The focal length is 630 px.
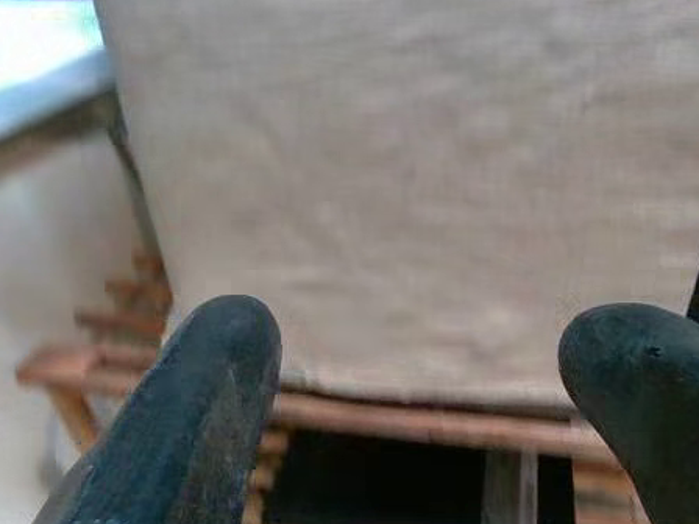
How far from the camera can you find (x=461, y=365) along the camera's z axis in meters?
0.358

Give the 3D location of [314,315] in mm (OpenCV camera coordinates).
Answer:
(-20, 32, 371)

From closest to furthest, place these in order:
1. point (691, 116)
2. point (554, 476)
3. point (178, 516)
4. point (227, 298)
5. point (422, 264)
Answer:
point (178, 516), point (227, 298), point (691, 116), point (422, 264), point (554, 476)

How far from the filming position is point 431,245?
0.325 metres

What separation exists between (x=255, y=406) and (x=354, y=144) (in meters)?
0.235

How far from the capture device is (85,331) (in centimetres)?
62.4

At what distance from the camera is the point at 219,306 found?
93 millimetres

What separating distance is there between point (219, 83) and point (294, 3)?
57 millimetres

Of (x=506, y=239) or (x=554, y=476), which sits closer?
(x=506, y=239)

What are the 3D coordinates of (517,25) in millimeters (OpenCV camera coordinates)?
(70, -98, 263)

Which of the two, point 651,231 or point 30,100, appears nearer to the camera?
point 651,231

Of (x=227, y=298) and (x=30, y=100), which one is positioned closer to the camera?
(x=227, y=298)

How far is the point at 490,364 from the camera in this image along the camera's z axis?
35.2 cm

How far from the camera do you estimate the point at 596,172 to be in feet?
0.929

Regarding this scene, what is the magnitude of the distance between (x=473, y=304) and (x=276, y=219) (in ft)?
0.380

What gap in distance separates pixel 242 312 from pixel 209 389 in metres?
0.023

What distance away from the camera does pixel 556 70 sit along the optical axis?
0.874 ft

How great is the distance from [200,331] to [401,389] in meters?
0.307

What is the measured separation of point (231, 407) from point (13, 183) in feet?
1.734

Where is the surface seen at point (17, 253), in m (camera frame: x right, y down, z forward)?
(-0.276, -0.007, 0.540)

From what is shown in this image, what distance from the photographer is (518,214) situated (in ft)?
0.996

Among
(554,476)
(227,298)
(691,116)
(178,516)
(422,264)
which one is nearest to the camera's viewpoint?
(178,516)

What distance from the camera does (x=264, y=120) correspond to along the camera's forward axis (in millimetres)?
319
